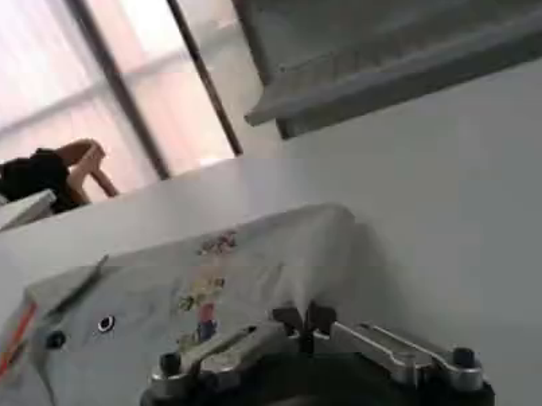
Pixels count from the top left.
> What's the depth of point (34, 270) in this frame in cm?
57.8 centimeters
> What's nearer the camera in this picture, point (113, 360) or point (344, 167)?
Point (113, 360)
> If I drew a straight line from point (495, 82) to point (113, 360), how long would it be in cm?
49.2 centimeters
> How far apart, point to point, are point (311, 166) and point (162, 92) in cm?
151.6 centimeters
